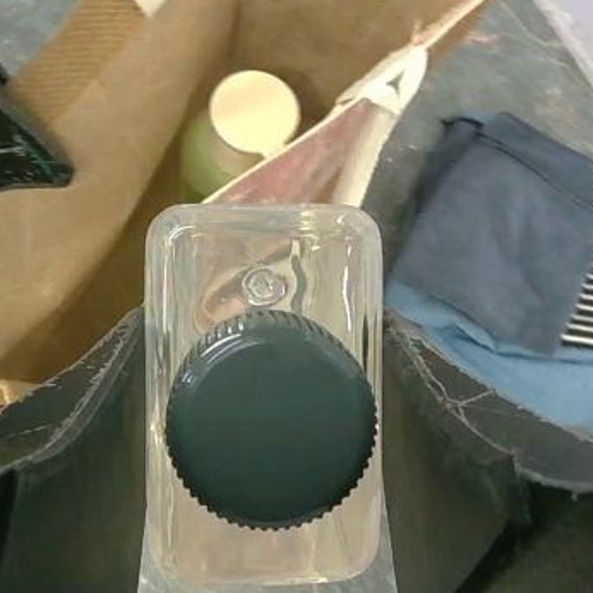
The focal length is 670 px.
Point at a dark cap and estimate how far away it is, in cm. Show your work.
Pixel: (269, 413)
Endpoints: (194, 347), (346, 498)
Span in pixels = √((346 - 194)² + (498 - 347)²) = 214 px
Real span ≈ 3.8 cm
Distance = focal length × real span / span in pixels = 670 × 3.8 / 214 = 11.9 cm
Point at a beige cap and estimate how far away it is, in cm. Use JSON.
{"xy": [254, 107], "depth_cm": 36.0}
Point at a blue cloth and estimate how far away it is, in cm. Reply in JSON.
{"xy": [578, 388], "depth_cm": 49.5}
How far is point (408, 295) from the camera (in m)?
0.506
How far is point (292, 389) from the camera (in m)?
0.118
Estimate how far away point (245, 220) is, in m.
0.145
